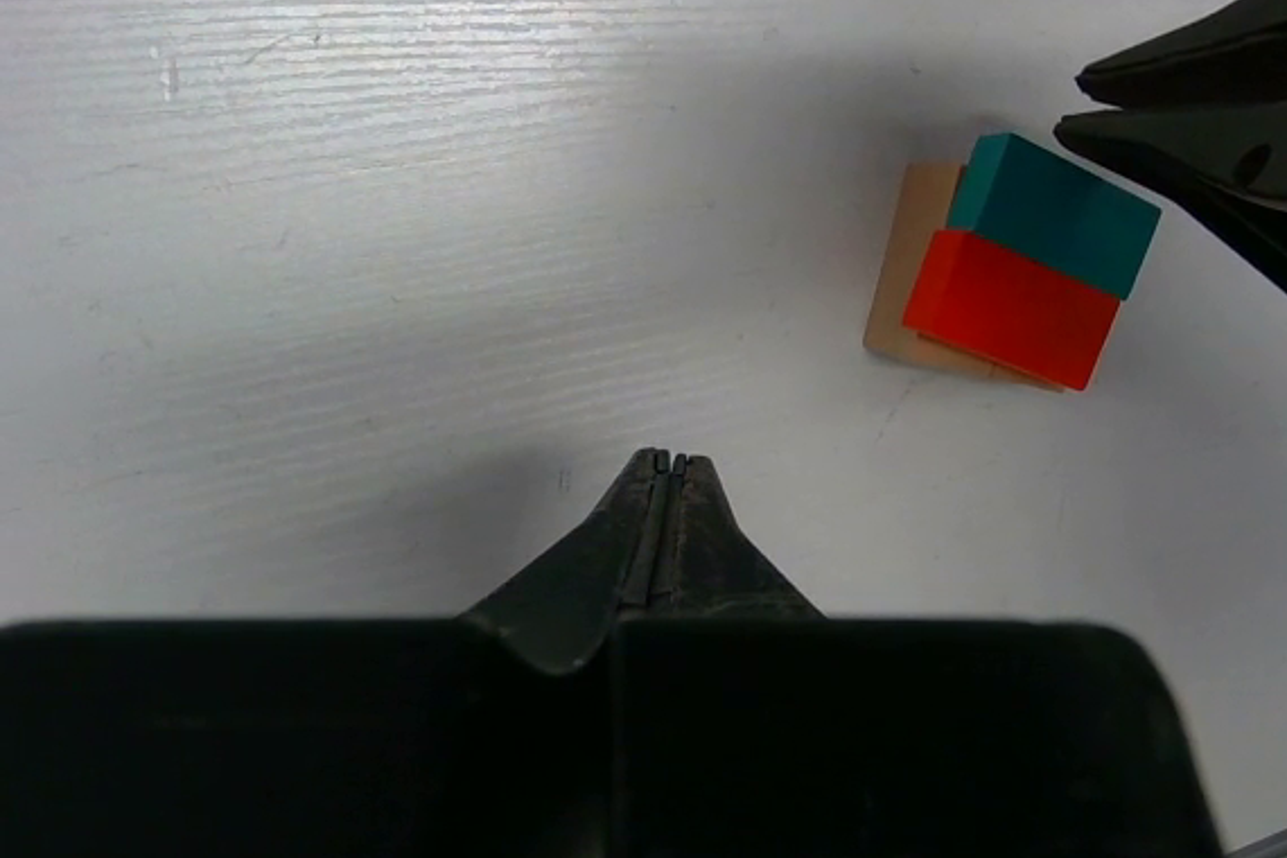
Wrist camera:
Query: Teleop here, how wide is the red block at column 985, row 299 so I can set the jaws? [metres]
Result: 0.026 m
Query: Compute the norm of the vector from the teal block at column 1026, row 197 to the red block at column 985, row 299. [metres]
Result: 0.025 m
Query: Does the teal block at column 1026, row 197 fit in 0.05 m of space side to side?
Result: yes
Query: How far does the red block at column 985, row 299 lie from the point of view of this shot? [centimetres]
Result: 20.9 cm
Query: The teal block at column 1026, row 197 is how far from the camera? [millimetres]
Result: 206 mm
